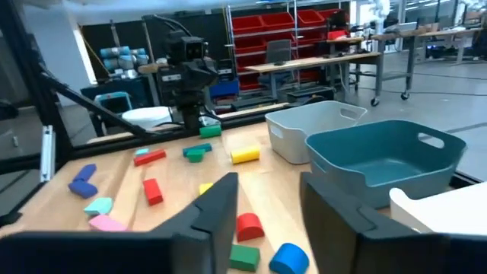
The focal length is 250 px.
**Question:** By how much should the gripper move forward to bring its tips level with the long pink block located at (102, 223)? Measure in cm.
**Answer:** 20.7

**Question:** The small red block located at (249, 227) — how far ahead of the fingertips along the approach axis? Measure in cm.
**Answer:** 16.4

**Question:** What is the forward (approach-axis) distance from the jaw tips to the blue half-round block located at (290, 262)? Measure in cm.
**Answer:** 10.4

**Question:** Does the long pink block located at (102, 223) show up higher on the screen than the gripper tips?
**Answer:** no

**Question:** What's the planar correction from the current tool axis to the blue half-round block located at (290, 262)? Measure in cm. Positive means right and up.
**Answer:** [+3.8, -16.2]

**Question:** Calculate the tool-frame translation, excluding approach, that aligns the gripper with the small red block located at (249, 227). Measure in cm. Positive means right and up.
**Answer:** [-0.5, -16.6]

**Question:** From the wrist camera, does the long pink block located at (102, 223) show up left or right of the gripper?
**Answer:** left

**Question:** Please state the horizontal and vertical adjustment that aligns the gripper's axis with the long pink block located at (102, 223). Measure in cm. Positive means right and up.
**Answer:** [-22.8, -19.7]

